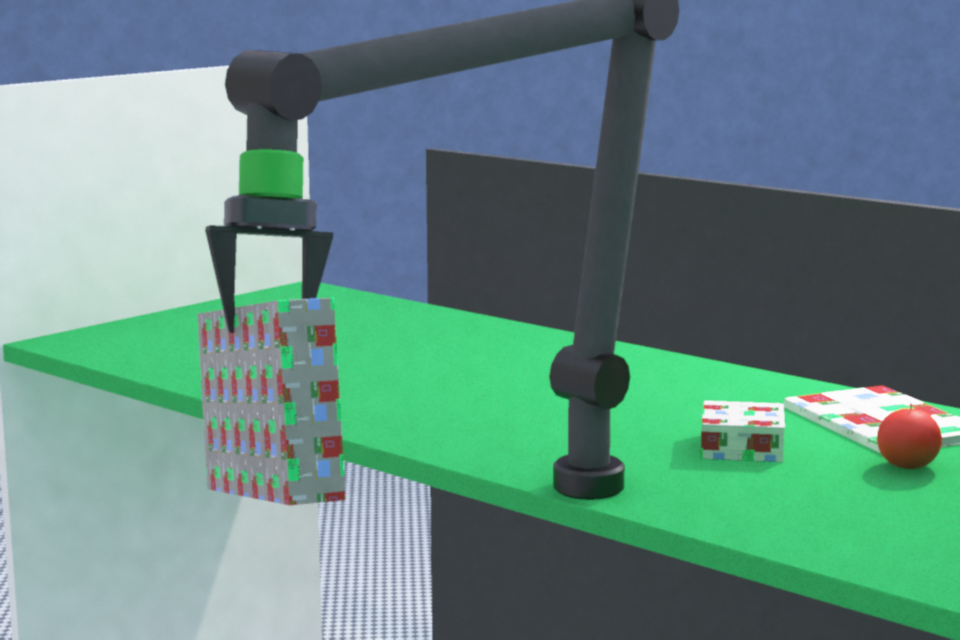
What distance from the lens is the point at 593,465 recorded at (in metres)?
2.081

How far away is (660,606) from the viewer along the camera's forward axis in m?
3.358

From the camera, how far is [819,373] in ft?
9.907

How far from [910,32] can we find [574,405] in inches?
152.82

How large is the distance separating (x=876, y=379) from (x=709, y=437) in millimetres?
820

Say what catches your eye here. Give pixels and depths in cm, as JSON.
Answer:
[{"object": "book", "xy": [867, 413], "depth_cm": 238.1}]

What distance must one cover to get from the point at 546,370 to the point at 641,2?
32.10 inches

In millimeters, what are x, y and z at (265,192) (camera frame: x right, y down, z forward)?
(-211, -126, 1690)

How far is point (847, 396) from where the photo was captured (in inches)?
97.08

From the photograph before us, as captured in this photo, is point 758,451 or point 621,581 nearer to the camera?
point 758,451

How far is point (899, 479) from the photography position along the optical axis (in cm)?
214.5

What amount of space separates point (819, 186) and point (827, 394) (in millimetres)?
3279

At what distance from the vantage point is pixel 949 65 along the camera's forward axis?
18.482ft

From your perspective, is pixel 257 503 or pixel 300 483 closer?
pixel 300 483

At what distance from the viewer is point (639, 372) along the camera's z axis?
265.5 cm

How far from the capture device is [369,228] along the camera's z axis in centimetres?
542.5

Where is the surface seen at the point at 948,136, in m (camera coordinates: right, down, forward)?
(1.553, -0.608, 5.688)
